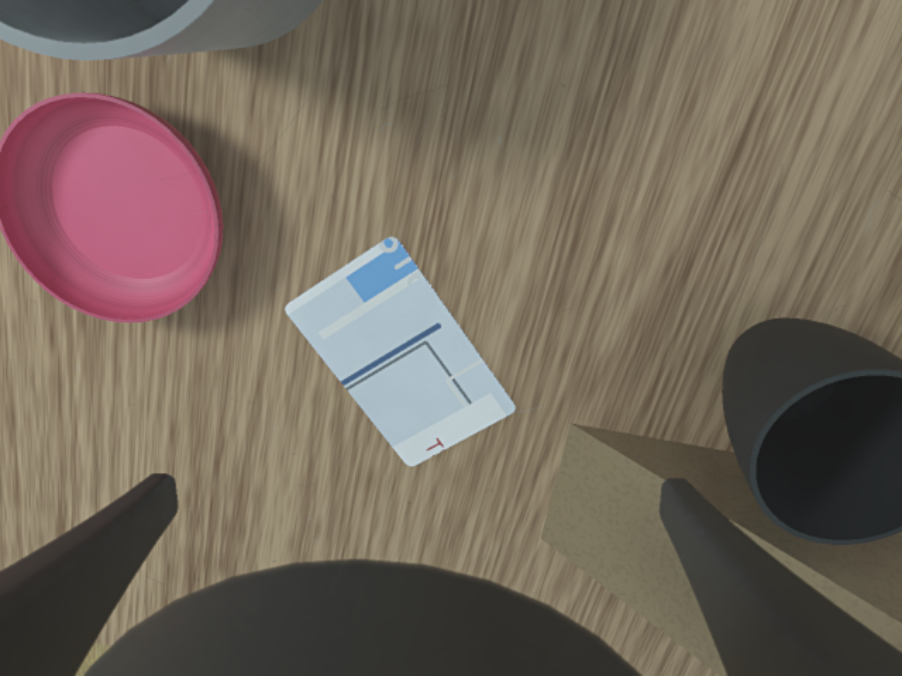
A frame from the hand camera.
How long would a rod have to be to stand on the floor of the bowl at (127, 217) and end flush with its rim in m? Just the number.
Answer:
0.015
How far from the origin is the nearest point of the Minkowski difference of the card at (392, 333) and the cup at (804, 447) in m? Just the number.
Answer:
0.077
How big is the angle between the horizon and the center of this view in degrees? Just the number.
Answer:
66
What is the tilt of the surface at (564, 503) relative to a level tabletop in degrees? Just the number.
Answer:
43
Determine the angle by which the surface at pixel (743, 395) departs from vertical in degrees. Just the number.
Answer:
5
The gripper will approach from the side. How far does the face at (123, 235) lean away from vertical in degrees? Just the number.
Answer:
90
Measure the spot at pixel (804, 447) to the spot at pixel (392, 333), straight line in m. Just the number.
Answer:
0.157
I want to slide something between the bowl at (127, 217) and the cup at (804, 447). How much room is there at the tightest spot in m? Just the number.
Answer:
0.181
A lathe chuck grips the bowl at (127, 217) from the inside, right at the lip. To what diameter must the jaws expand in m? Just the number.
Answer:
0.077
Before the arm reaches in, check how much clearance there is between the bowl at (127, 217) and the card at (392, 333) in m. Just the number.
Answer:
0.031
